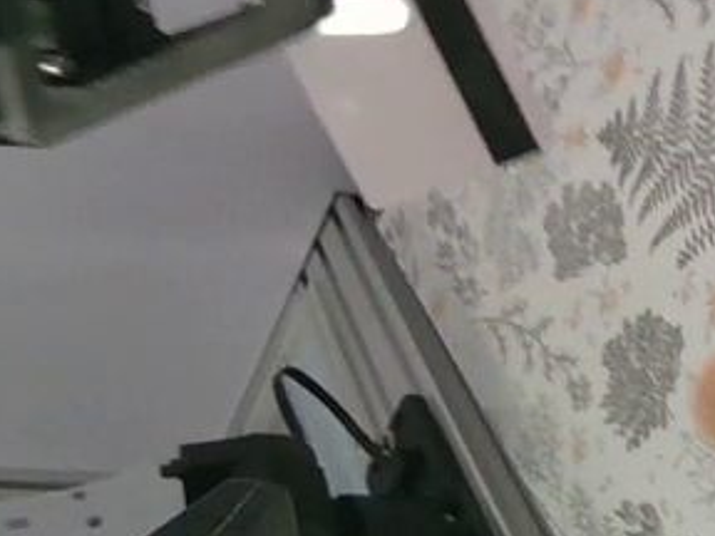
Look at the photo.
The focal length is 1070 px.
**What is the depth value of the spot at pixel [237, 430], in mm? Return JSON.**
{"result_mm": 906}

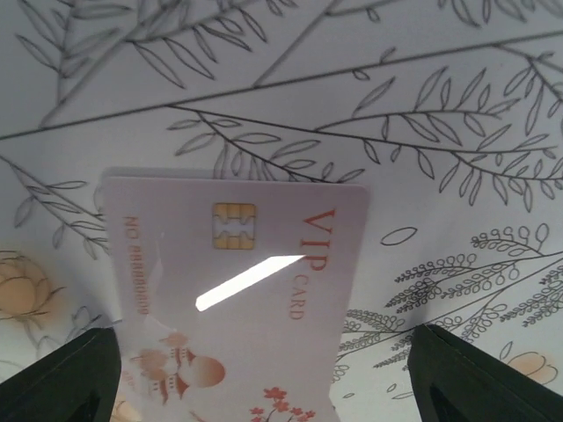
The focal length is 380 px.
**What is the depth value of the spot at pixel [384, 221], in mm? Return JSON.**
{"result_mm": 82}

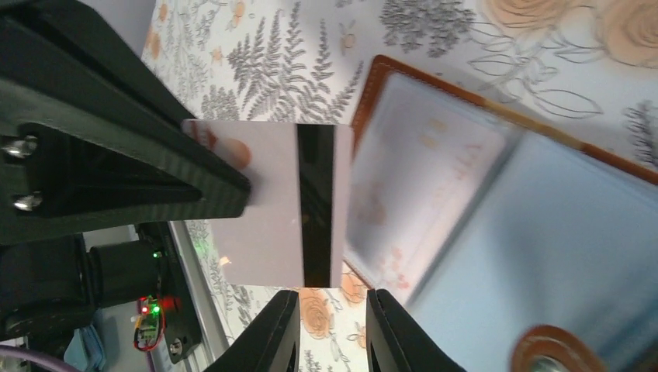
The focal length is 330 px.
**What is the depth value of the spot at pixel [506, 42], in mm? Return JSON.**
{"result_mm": 127}

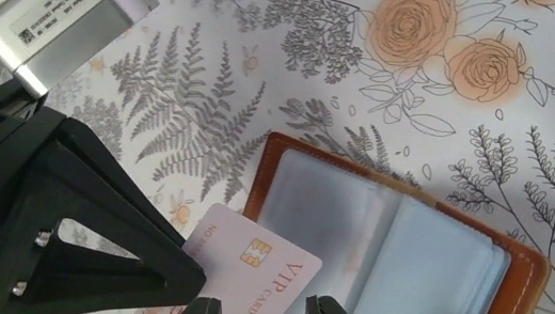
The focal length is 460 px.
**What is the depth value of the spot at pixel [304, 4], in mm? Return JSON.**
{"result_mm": 251}

